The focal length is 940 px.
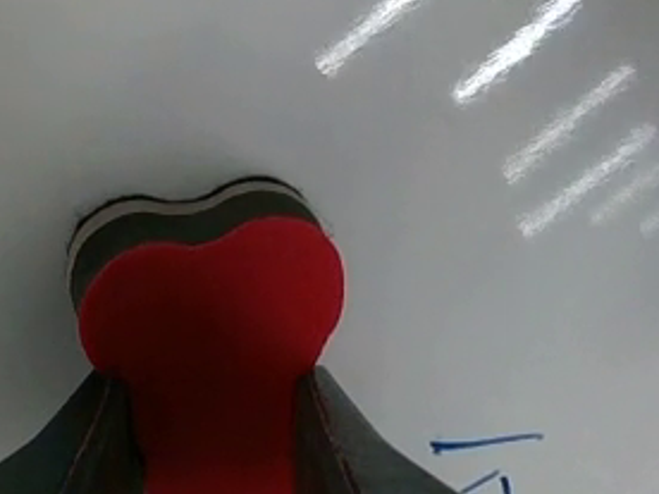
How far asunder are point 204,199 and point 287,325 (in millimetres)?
23

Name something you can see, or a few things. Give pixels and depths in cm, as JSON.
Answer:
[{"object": "red eraser", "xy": [213, 297], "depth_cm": 13.2}]

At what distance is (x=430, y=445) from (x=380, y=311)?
0.033m

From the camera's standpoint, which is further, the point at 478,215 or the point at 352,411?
the point at 478,215

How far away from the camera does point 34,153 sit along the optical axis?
5.11 inches

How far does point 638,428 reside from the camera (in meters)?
0.189

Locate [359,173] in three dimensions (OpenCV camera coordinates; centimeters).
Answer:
(0.4, -1.1, 14.6)

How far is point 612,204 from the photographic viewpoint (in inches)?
6.41

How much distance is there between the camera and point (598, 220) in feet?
0.537

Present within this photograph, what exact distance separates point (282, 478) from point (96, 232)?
0.050 meters

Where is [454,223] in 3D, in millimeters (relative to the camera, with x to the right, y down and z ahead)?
(20, -4, 156)

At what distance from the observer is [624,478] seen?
19.5 cm

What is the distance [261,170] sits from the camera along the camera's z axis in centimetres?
14.1

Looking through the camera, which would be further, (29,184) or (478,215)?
(478,215)

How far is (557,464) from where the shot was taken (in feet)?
0.616

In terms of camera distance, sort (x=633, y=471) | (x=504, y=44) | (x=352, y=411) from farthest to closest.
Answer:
(x=633, y=471) → (x=504, y=44) → (x=352, y=411)

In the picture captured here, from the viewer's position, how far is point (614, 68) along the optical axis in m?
0.151
